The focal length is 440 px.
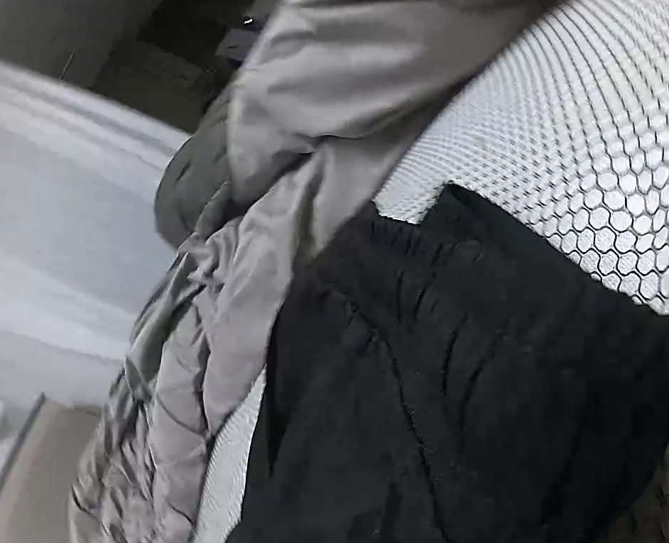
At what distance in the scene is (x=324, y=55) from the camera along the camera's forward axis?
1.333ft

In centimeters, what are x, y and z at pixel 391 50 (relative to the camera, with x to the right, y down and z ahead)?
(4.0, -20.9, 37.2)

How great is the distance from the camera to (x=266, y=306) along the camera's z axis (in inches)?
21.76

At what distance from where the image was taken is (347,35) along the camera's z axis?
381 mm

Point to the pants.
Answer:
[469, 377]

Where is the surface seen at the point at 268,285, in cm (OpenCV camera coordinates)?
(-8.3, 1.5, 54.5)

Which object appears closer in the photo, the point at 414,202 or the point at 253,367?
the point at 414,202

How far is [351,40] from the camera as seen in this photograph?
38.3 cm

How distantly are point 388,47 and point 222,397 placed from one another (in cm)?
54.0

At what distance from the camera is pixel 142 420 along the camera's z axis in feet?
2.998

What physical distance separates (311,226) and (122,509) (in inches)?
31.48

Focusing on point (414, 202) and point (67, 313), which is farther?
point (67, 313)

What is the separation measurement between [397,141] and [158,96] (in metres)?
3.221

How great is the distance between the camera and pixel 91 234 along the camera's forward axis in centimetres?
172.1

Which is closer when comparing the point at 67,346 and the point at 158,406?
the point at 158,406

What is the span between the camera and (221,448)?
65.4cm

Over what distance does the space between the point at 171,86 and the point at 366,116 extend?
10.783 ft

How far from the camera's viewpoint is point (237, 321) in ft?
1.941
